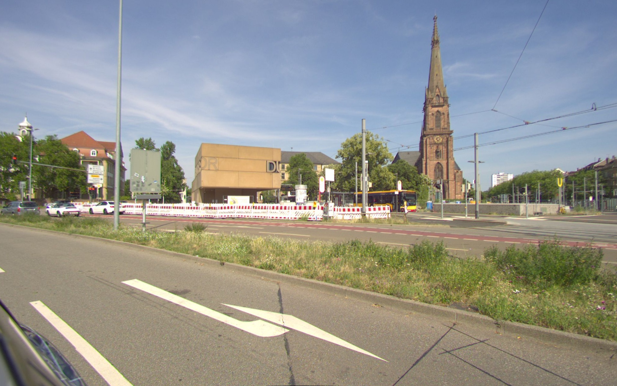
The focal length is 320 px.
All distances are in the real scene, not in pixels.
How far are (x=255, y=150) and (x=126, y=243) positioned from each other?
2799cm

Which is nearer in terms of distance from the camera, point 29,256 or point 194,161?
point 29,256

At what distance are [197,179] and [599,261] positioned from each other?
38.9m

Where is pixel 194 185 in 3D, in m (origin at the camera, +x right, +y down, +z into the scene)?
(-15.55, -0.87, 45.58)

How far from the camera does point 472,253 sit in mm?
9221

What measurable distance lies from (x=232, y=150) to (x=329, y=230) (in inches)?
910

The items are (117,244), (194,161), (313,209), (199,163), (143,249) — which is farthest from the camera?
(194,161)

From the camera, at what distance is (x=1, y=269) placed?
6913mm

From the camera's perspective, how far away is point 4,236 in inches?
547

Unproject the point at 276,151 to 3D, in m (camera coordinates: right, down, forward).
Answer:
(-3.23, -4.72, 38.22)

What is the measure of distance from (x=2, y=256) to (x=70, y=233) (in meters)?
4.56

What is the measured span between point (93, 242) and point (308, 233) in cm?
835

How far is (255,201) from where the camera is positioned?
4116cm

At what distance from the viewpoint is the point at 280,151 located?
3843 centimetres

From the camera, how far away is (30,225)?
18569 mm

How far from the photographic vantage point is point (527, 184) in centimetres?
3332

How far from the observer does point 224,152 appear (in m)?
35.9

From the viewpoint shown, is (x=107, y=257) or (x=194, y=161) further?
(x=194, y=161)

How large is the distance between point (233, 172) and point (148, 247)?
2733 centimetres

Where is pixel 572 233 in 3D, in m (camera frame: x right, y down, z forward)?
(12.95, 1.94, 15.45)

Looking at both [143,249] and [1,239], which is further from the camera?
[1,239]

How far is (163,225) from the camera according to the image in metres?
21.4

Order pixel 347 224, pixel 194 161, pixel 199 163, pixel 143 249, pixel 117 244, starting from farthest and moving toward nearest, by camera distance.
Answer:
pixel 194 161 → pixel 199 163 → pixel 347 224 → pixel 117 244 → pixel 143 249
